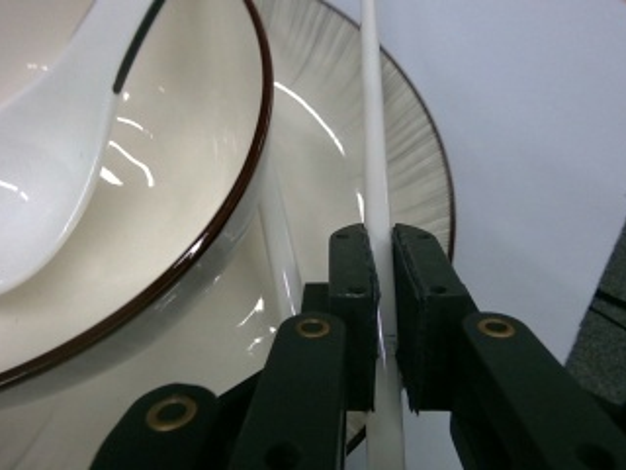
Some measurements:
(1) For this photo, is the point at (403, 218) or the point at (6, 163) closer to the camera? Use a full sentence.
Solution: Of the point at (403, 218) and the point at (6, 163), the camera is closer to the point at (6, 163).
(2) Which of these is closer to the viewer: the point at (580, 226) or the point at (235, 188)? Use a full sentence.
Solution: Checking the point at (580, 226) against the point at (235, 188), the one with less depth is the point at (235, 188).
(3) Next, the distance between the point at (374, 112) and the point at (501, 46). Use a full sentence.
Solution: Measured point to point, the point at (374, 112) and the point at (501, 46) are 109 mm apart.
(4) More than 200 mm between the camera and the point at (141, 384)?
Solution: no
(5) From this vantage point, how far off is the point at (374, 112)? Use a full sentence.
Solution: The image puts the point at (374, 112) at a depth of 129 mm.
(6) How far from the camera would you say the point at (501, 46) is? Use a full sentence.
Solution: The point at (501, 46) lies at roughly 194 mm from the camera.
